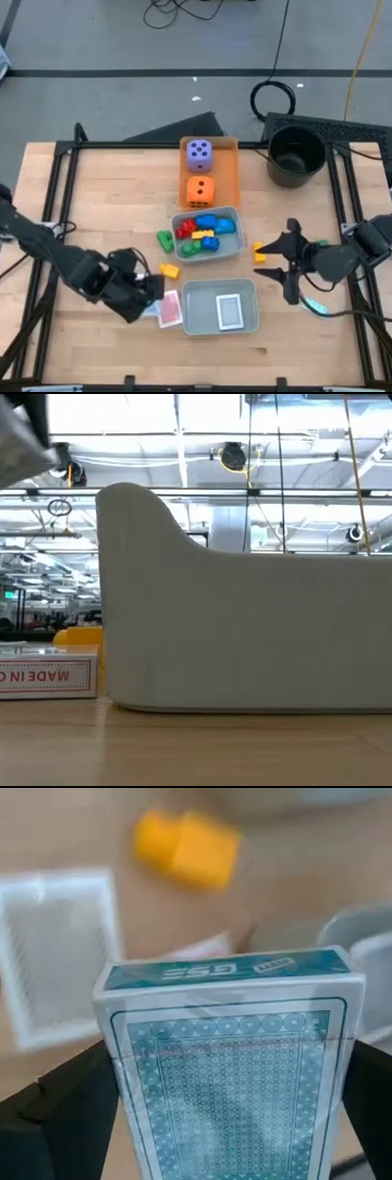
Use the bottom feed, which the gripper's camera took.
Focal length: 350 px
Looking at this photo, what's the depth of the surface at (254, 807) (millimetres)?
Approximately 237 millimetres.
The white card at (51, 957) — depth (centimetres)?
It's roughly 19.1 centimetres from the lens.
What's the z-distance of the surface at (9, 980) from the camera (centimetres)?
18.5 centimetres or so.
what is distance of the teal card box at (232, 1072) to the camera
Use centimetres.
Close to 9.1 centimetres.
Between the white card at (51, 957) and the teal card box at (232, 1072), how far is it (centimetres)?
The distance is about 13.8 centimetres.
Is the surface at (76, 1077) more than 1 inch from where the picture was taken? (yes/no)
Yes
